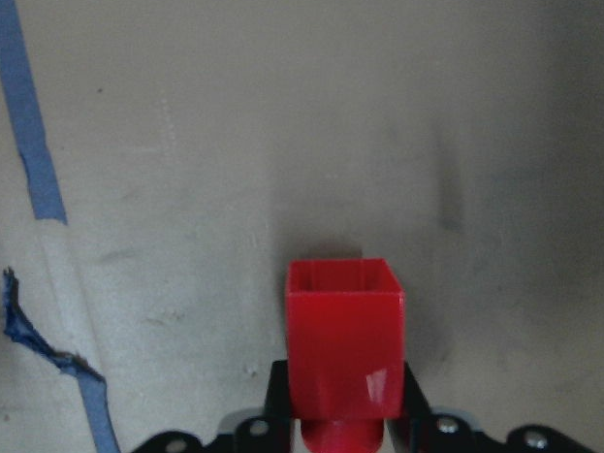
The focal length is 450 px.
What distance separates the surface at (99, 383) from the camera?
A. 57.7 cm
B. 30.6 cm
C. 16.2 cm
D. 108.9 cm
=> C.
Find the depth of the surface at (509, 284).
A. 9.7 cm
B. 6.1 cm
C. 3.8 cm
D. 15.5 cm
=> D.
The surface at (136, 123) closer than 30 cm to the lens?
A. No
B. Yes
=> B.
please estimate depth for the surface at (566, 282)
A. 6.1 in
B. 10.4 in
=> A.
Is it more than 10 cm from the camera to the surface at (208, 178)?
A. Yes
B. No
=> A.
